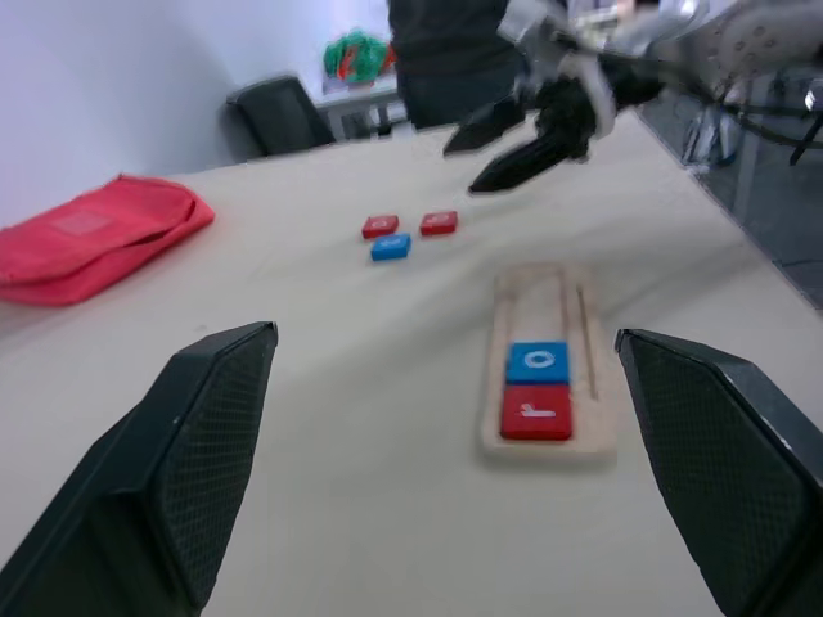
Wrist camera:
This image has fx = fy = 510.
How wide is the blue square plastic-looking block @ (535, 363), so I know how far to open the claw (inches)? Leave out the unit.
1.1
check: width of the red block @ (535, 410) < 0.61 in? Return a boolean.
false
Which is the far one, the red block @ (535, 410) or the wooden tray?
wooden tray
